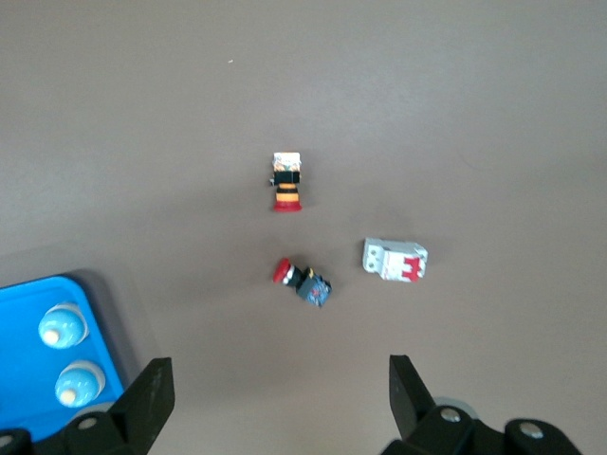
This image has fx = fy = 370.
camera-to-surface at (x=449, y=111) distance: 0.475 m
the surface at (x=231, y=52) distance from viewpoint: 0.459 m
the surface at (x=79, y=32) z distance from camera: 0.454 m
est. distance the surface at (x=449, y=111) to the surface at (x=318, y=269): 0.275 m
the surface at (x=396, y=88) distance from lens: 0.469 m
